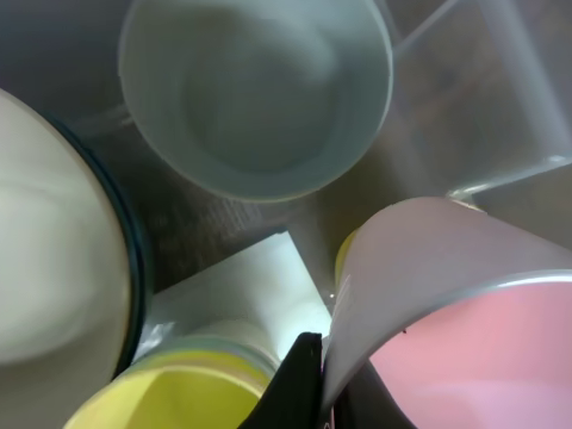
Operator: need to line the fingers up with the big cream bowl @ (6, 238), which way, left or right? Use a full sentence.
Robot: With the gripper as reference, the big cream bowl @ (6, 238) sits to the left.
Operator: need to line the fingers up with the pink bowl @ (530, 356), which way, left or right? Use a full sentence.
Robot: With the gripper as reference, the pink bowl @ (530, 356) sits to the right.
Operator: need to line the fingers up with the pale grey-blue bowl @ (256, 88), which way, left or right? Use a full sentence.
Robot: With the gripper as reference, the pale grey-blue bowl @ (256, 88) sits to the left.
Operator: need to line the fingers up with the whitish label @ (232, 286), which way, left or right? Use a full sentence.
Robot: With the gripper as reference, the whitish label @ (232, 286) sits to the left.
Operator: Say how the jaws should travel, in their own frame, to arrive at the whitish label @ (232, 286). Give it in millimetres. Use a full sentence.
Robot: Move the gripper 51 millimetres left, 67 millimetres down and 117 millimetres forward.
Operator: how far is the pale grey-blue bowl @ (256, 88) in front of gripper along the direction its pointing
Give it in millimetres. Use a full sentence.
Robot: Ignoring sideways offset, the pale grey-blue bowl @ (256, 88) is ahead of the fingertips along the gripper's pointing direction by 163 millimetres.
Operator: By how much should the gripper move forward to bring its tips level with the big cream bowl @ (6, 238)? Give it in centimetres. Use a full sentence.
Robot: In the pointing direction, the distance still to close between the jaws and the big cream bowl @ (6, 238) is 9.5 centimetres.
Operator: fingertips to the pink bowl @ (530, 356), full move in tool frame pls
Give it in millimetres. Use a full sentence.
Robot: It's 68 millimetres right, 21 millimetres down and 19 millimetres forward in the gripper's frame.
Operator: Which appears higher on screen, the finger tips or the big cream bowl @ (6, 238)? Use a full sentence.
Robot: The big cream bowl @ (6, 238) is higher in the photo.
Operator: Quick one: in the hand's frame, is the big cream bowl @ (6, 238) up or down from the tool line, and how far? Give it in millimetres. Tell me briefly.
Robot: Go 22 millimetres down.
